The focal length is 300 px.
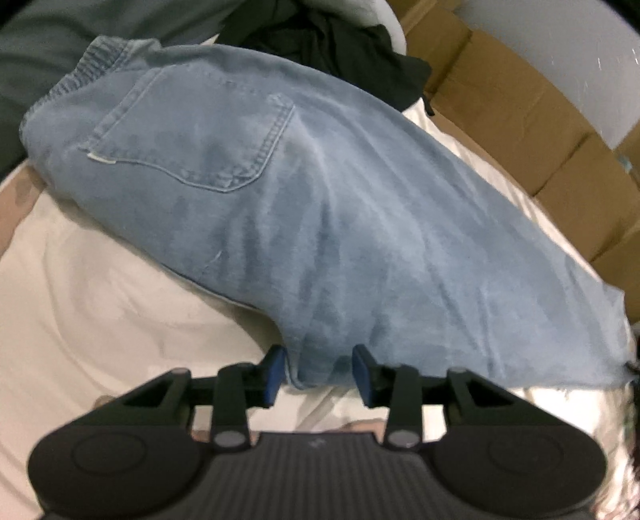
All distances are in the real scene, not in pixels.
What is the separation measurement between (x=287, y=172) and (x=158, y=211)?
0.099 meters

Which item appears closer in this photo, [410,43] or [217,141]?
[217,141]

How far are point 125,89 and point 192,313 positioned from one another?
0.205 meters

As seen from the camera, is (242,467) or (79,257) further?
(79,257)

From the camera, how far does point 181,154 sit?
189mm

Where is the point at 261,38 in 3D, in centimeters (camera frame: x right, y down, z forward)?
(-6.9, -26.8, 25.4)

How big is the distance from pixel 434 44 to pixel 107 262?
662mm

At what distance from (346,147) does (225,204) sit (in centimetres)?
13.3

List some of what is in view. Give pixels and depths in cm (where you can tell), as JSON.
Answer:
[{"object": "pale wall", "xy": [560, 48]}, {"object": "cream sheet", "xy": [100, 280], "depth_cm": 15.5}]

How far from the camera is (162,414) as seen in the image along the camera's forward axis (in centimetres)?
6.2

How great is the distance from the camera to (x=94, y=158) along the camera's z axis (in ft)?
0.500

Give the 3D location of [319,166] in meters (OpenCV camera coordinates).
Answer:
(-0.002, -0.085, 0.227)

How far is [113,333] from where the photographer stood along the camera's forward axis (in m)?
0.145

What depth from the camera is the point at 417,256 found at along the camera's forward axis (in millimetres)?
243

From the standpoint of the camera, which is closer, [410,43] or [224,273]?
[224,273]

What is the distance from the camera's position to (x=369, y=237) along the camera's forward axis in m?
0.223

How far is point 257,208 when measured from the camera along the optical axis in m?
0.192

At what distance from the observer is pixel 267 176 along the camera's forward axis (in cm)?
20.5
